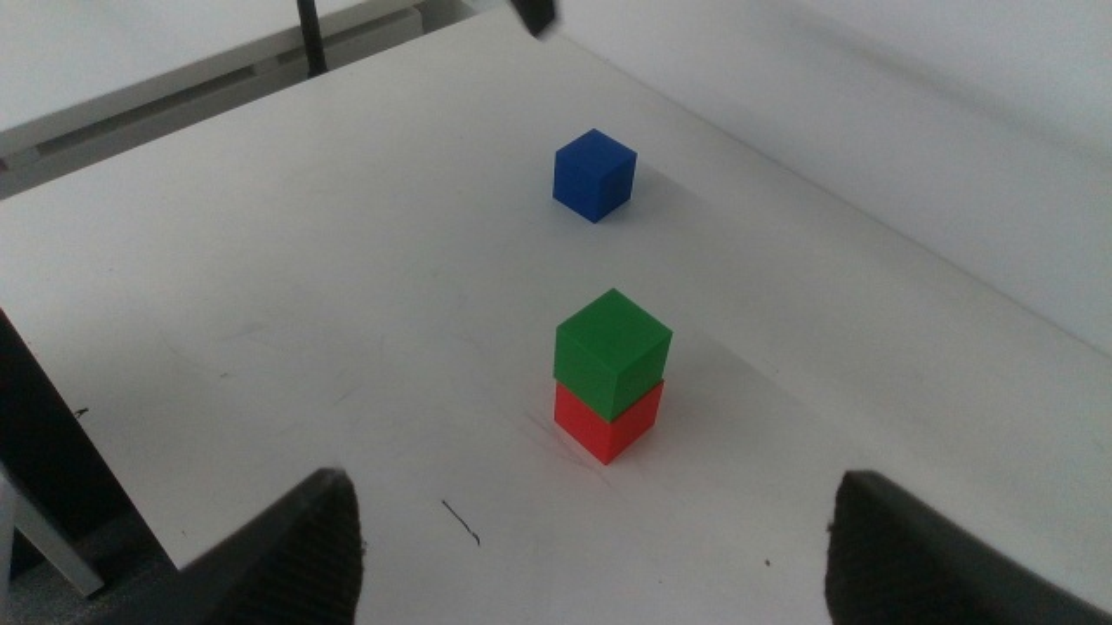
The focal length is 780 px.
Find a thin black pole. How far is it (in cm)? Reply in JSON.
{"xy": [310, 44], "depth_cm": 83.7}
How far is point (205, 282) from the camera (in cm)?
62.2
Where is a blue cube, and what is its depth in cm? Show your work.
Pixel: (596, 162)
Endpoints: (556, 153), (629, 196)
Apparent size = √((629 - 556)² + (196 - 153)²) = 85 px
Actual size ≈ 7.6 cm
Depth = focal length · actual size / apparent size = 780 · 7.6 / 85 = 69.7 cm
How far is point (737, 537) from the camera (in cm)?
50.1
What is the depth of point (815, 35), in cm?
68.5
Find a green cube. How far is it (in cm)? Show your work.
Pixel: (612, 339)
Endpoints: (575, 393), (644, 312)
Apparent size = √((644 - 575)² + (393 - 312)²) = 106 px
Actual size ≈ 6.9 cm
Depth = focal length · actual size / apparent size = 780 · 6.9 / 106 = 50.8 cm
